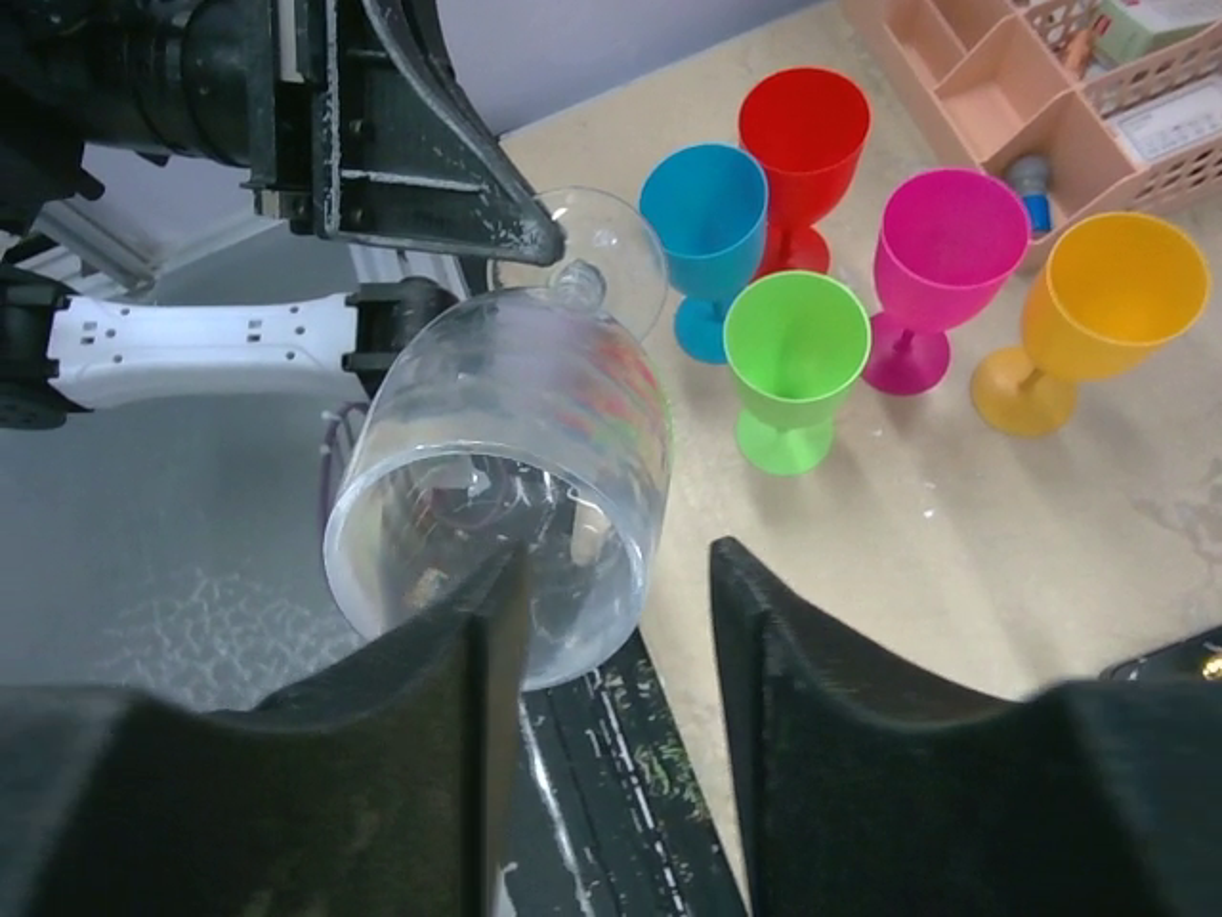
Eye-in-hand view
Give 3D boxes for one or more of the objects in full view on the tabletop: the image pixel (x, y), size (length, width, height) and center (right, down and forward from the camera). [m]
yellow plastic goblet: [1116, 289], [0.086, 0.082, 0.166], [0.302, -0.076, 0.486] m
green plastic goblet: [797, 344], [0.084, 0.081, 0.163], [0.122, -0.047, 0.511] m

